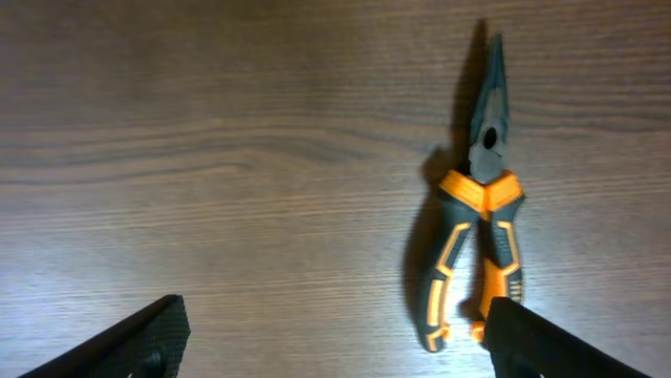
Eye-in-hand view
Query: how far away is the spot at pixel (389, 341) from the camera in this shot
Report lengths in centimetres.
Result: Approximately 20.9 centimetres.
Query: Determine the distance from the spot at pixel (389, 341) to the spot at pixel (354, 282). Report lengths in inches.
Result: Approximately 1.8 inches.
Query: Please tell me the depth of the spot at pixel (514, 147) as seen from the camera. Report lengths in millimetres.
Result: Approximately 175 millimetres.
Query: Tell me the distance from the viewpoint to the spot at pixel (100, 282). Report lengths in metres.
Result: Approximately 0.199 metres.
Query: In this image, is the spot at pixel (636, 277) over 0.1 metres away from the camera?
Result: Yes.
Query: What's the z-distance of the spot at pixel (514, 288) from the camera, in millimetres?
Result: Approximately 174 millimetres.
